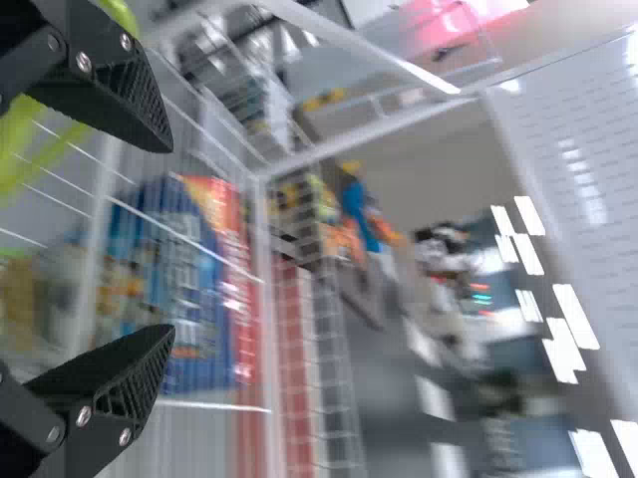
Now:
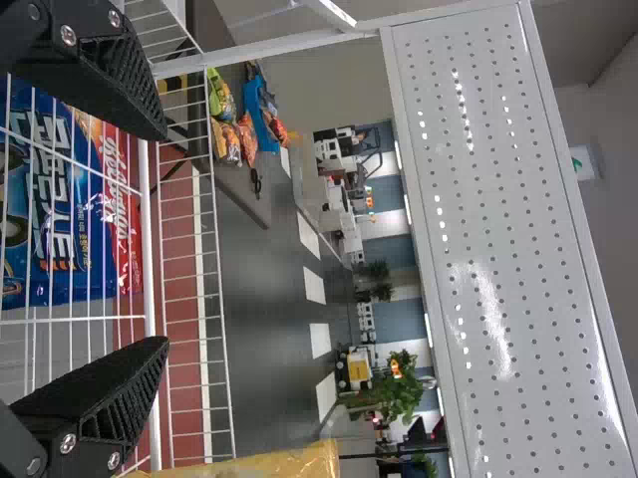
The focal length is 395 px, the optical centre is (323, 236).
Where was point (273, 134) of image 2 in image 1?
[378, 235]
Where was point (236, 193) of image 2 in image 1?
[347, 294]
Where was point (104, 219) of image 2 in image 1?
[226, 306]
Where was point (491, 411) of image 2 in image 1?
out of view
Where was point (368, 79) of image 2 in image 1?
[464, 171]
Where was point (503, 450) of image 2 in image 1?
out of view
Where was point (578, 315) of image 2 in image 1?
out of view
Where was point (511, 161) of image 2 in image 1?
out of view
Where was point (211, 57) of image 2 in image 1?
[321, 148]
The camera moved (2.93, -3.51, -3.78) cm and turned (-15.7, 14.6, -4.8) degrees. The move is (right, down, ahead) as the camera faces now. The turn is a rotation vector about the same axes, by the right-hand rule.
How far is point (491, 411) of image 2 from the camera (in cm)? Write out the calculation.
Match in image 1: out of view, so can't triangulate
Depth by eye ≈ 41.1 cm
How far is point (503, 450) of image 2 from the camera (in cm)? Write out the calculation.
Match in image 1: out of view, so can't triangulate
Depth by eye ≈ 40.2 cm
